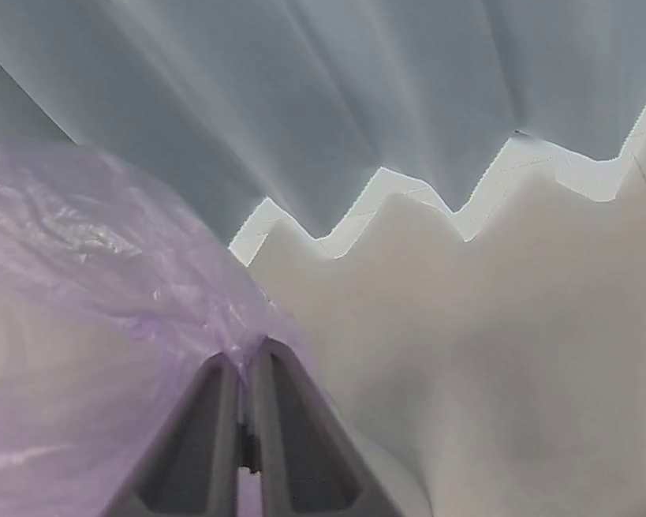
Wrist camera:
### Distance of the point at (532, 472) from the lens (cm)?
Close to 35 centimetres.

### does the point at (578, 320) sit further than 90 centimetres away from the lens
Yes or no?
No.

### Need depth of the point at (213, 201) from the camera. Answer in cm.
Close to 60 centimetres.

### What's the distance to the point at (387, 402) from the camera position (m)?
I'd say 0.45 metres.

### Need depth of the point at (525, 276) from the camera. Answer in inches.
Its depth is about 18 inches.

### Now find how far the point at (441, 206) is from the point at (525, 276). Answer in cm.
Roughly 14 centimetres in a straight line.

